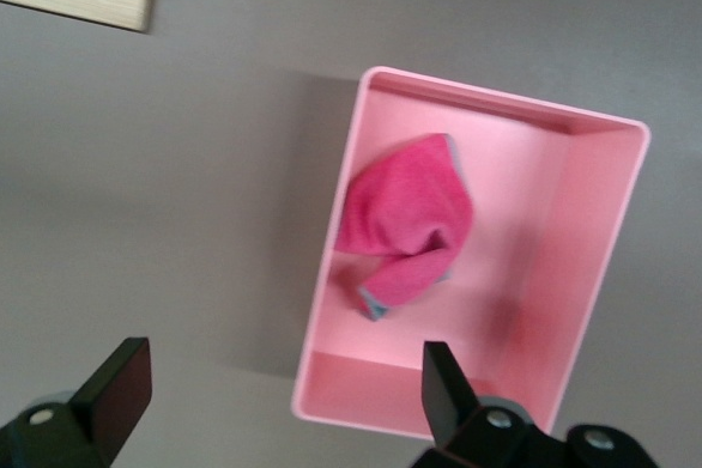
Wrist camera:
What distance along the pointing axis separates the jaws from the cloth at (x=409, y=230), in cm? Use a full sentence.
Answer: Along the tool axis, the cloth at (x=409, y=230) sits beyond the tool tip by 27.6cm.
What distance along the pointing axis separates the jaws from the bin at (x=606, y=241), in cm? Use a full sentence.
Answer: Along the tool axis, the bin at (x=606, y=241) sits beyond the tool tip by 23.7cm.
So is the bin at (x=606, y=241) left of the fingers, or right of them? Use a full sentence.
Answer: The bin at (x=606, y=241) is positioned to the gripper's right.
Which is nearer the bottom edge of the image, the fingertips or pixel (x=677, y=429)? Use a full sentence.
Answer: Pixel (x=677, y=429) is closer to the bottom edge than the fingertips.
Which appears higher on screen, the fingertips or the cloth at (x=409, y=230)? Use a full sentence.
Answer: In the photo, the cloth at (x=409, y=230) appears higher than the fingertips.
